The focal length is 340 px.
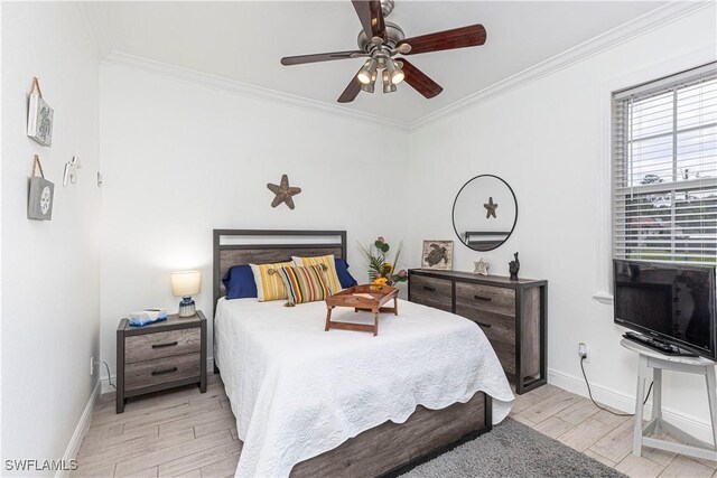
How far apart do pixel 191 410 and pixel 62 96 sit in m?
2.22

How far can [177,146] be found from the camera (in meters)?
3.20

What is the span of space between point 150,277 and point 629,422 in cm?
396

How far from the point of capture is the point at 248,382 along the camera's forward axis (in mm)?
1911

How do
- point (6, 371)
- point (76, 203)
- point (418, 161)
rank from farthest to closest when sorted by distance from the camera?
point (418, 161), point (76, 203), point (6, 371)

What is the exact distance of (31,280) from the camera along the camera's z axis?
4.55 feet

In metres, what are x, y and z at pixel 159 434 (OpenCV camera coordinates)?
(-1.31, 1.30, 2.24)

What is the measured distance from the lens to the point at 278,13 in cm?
234

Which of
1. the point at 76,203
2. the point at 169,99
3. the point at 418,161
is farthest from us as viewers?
the point at 418,161

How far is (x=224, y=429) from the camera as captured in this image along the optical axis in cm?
231

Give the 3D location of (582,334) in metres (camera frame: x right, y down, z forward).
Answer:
(1.85, 0.79, 2.81)

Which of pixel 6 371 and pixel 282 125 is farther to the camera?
pixel 282 125

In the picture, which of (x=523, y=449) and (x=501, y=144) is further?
(x=501, y=144)

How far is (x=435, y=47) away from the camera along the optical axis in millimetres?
2006

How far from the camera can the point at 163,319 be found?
285 cm

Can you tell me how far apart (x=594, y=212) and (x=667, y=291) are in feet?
2.86

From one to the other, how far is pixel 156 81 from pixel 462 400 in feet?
11.9

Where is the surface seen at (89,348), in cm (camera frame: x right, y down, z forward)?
(-197, 80, 248)

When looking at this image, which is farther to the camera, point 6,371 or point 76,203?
point 76,203

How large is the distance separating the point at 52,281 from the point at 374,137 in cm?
363

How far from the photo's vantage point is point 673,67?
7.54ft

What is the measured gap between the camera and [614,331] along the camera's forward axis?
261 cm

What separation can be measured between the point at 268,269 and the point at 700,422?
130 inches
